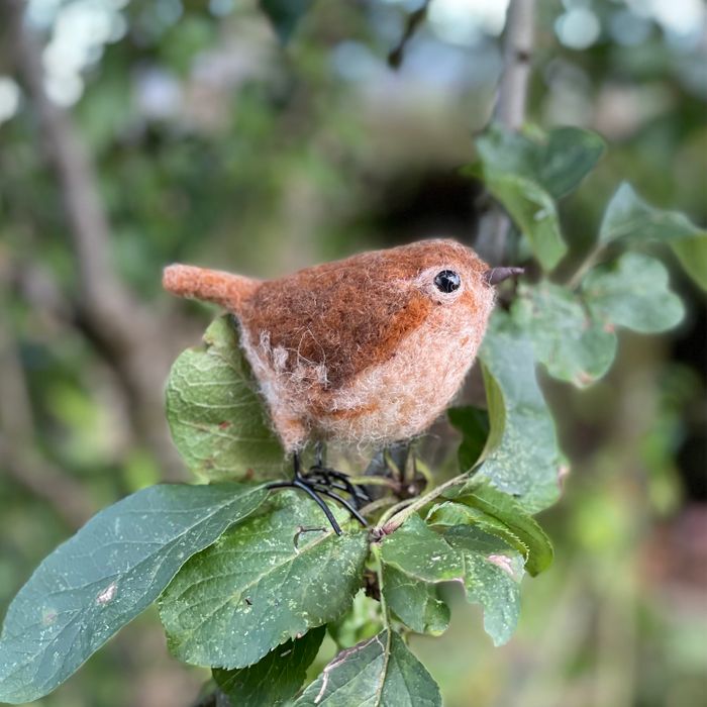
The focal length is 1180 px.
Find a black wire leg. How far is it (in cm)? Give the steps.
Pixel: (308, 491)
Endpoints: (292, 457), (340, 533)
Span in the image = √((340 - 292)² + (533 - 457)²) = 90 px
Actual span ≈ 2.4 cm
Depth = focal length · actual span / span in the image = 1180 · 2.4 / 90 = 31.5 cm
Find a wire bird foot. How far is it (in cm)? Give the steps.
Pixel: (326, 488)
Endpoints: (294, 474), (367, 523)
Span in the image = √((367 - 294)² + (523 - 474)²) = 88 px
Actual span ≈ 2.4 cm
Depth = focal length · actual span / span in the image = 1180 · 2.4 / 88 = 32.2 cm
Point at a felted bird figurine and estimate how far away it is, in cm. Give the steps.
Pixel: (357, 342)
Endpoints: (247, 358), (487, 321)
Span in the image = √((487 - 247)² + (358 - 321)²) = 243 px
Actual span ≈ 6.4 cm
Depth = focal length · actual span / span in the image = 1180 · 6.4 / 243 = 31.1 cm
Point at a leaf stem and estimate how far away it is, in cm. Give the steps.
Pixel: (412, 507)
Endpoints: (374, 531), (468, 472)
Span in the image = √((468 - 374)² + (531 - 472)²) = 111 px
Actual span ≈ 2.9 cm
Depth = focal length · actual span / span in the image = 1180 · 2.9 / 111 = 30.8 cm
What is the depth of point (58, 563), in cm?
29.9
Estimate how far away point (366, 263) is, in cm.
31.1
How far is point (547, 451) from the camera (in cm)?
33.7
